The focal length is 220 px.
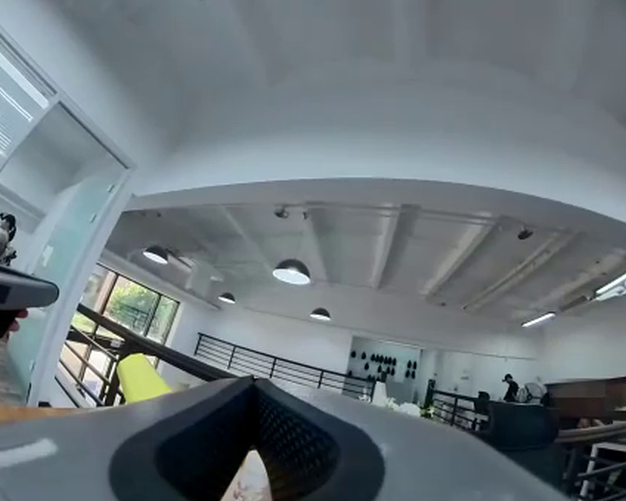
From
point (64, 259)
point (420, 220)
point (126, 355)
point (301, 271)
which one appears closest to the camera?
point (126, 355)

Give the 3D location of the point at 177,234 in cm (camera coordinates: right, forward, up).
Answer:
(-342.6, 500.8, 48.0)

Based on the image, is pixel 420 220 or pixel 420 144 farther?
pixel 420 220

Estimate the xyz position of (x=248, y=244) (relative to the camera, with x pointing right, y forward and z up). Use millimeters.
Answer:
(-1512, 5138, 156)

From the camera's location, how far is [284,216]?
293.6 centimetres

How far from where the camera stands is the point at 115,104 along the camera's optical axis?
51.09 inches

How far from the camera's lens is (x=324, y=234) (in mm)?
4627

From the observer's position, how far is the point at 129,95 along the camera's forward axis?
140.6 centimetres

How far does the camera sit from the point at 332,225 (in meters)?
4.332

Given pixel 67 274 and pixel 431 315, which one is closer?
pixel 67 274

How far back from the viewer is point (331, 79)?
1895 millimetres

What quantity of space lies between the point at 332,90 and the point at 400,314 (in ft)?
19.657

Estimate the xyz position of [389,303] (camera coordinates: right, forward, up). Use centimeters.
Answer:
(225.4, 648.2, -150.7)

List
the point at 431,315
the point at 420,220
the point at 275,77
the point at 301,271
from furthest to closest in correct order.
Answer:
the point at 431,315
the point at 420,220
the point at 301,271
the point at 275,77

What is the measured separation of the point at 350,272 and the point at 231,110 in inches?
189.05

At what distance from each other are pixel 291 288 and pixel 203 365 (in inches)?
240.92

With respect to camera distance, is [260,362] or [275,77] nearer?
[275,77]

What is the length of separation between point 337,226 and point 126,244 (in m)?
4.560

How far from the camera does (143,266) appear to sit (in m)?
4.161

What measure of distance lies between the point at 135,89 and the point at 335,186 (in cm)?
212.7

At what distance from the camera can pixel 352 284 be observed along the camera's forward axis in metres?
6.639

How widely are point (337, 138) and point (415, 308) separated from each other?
6.106 m

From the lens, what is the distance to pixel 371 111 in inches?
60.66
